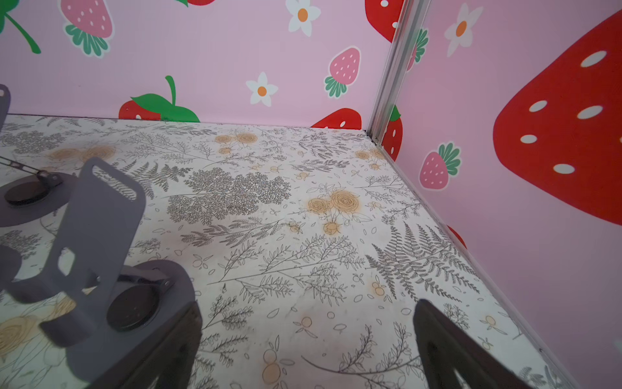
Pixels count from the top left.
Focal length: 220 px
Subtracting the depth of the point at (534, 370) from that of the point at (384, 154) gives 350 mm.
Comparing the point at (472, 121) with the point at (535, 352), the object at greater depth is the point at (472, 121).
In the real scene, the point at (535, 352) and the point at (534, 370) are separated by 17 mm, point to point.
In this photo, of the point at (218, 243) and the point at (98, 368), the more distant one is the point at (218, 243).
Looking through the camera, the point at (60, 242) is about 134 mm away.
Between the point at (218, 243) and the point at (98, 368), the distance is 114 mm.
